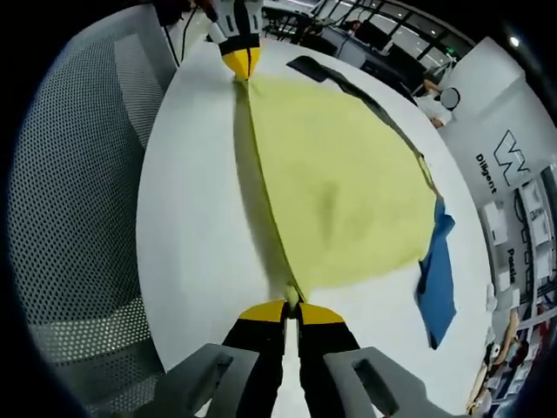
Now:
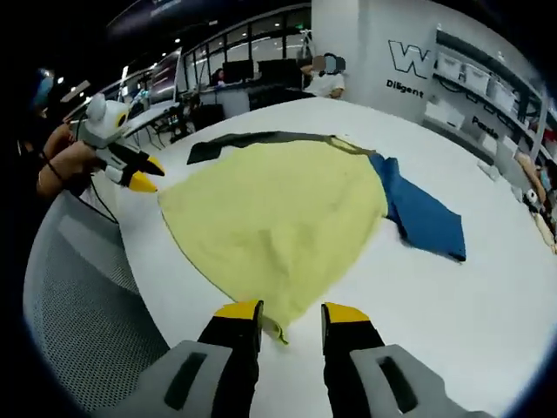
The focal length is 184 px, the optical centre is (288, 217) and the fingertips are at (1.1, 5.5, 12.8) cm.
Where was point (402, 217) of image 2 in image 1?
[429, 274]
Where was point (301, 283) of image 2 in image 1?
[338, 255]
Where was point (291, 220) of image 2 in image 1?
[357, 196]
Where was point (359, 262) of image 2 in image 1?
[382, 280]
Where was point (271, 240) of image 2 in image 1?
[336, 197]
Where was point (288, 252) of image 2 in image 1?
[342, 219]
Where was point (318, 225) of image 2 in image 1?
[375, 220]
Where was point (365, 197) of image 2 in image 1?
[417, 231]
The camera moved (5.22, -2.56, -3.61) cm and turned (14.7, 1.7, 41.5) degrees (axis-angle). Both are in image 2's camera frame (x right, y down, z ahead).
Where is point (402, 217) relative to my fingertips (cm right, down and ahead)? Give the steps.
Match in image 1: (429, 274)
Lens distortion: too large to triangulate
Estimated depth ≈ 24.3 cm
Right of the camera ≈ 17.4 cm
Down from the camera ≈ -0.1 cm
From the fingertips = (right, down, depth) - fingertips = (17.4, -0.1, 24.3) - (1.1, 5.5, 12.8) = (16.3, -5.6, 11.5) cm
Between the fingers? no
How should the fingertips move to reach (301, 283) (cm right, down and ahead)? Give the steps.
Match in image 1: (338, 255)
Lens distortion: small
Corrected for the turn = (338, 255) rotated by (-14.7, -1.7, -41.5) degrees = (365, 258)
Shift in x = 365 - 301 = 64 px
Pixels from centre = 365 - 288 = 77 px
Depth = (focal length × move right - pixels from centre × move ahead) / shift = (184 × 5.22 - 77 × (-3.61)) / 64 = (960.48 - (-277.97)) / 64 = 1238.45 / 64 = 19.4 cm
Right of the camera ≈ 1.4 cm
Down from the camera ≈ 7.2 cm
From the fingertips = (right, down, depth) - fingertips = (1.4, 7.2, 19.4) - (1.1, 5.5, 12.8) = (0.3, 1.7, 6.6) cm
Between the fingers? no
